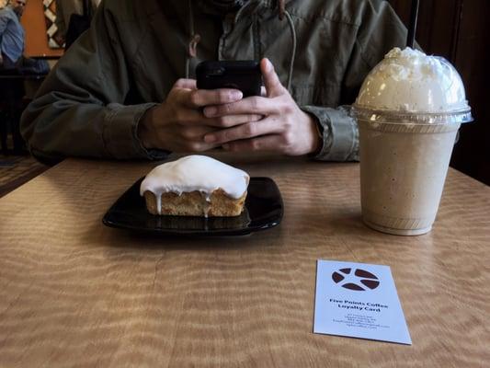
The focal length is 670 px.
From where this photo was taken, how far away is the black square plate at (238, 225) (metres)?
approx. 0.543 m
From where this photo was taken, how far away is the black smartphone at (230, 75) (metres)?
approx. 0.638 m
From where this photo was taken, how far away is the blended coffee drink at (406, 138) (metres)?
approx. 0.527 m
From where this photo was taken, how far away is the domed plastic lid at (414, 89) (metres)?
approx. 0.517 m
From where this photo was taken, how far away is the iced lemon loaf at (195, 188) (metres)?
approx. 0.560 m
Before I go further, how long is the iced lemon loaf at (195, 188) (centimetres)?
approx. 9.1 cm
